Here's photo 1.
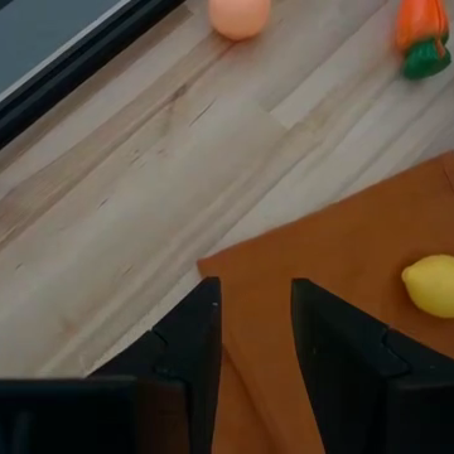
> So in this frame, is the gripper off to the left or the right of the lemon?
left
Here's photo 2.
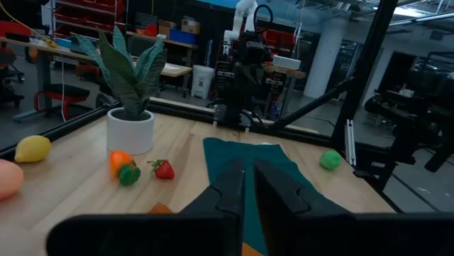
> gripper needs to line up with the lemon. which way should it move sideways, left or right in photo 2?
left
